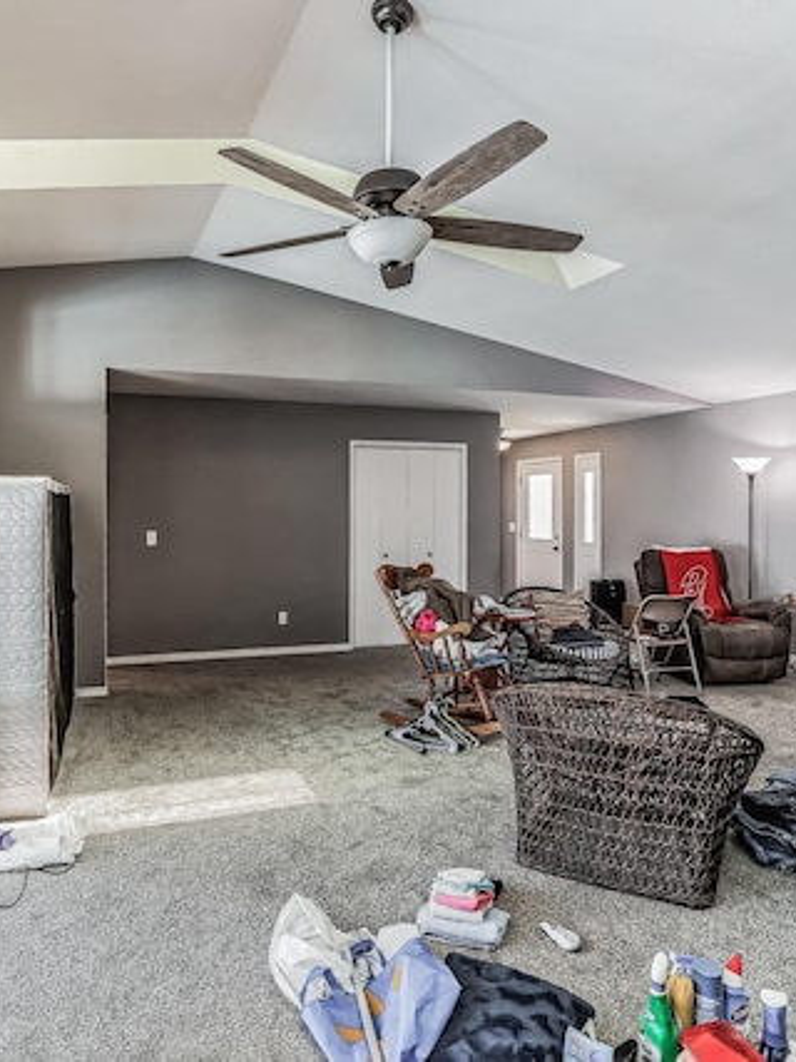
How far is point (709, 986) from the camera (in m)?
1.502
